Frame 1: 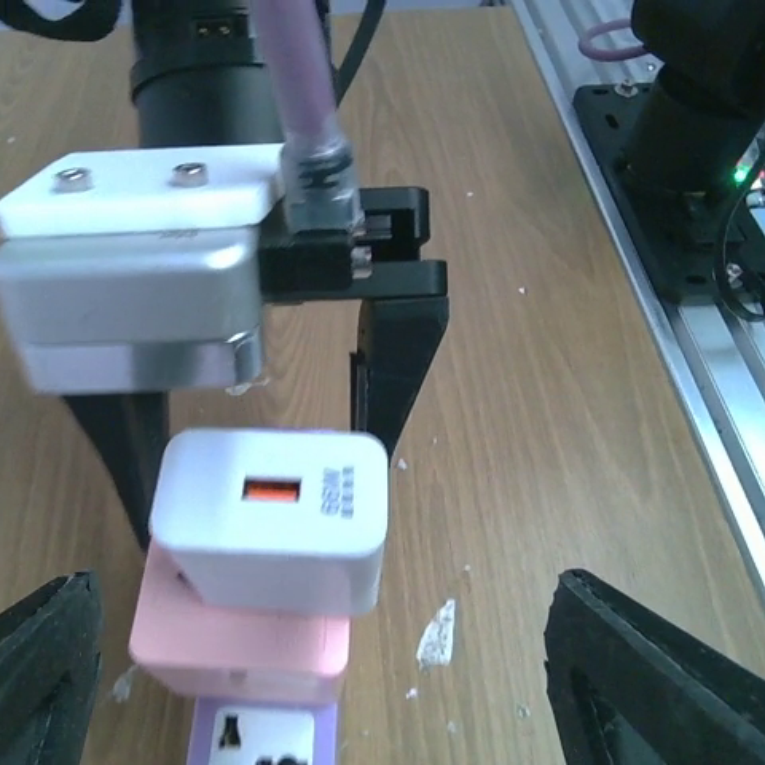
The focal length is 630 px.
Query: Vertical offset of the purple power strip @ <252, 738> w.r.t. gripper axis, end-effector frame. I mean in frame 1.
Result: Down by 112 millimeters.
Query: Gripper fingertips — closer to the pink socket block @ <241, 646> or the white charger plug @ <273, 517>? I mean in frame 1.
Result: The white charger plug.
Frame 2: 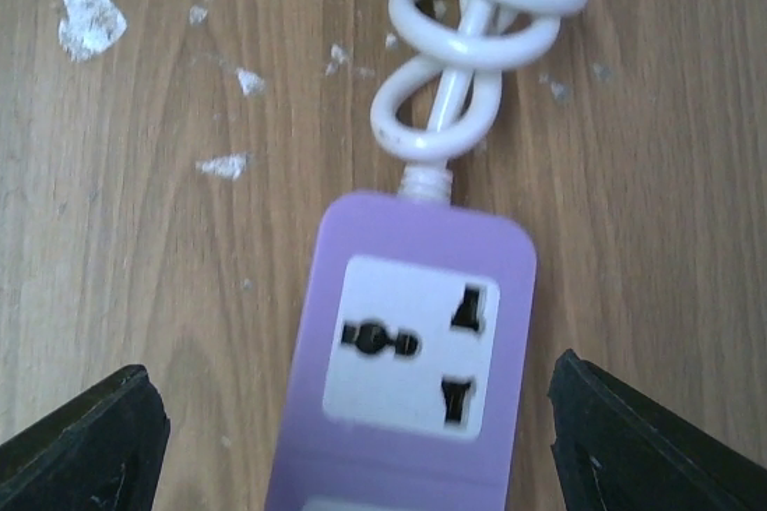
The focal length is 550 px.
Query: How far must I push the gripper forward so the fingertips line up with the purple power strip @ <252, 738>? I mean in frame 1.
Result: 58 millimeters.
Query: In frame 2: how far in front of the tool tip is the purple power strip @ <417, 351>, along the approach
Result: 18 millimeters.
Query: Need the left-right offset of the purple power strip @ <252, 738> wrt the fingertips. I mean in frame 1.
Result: Left by 21 millimeters.
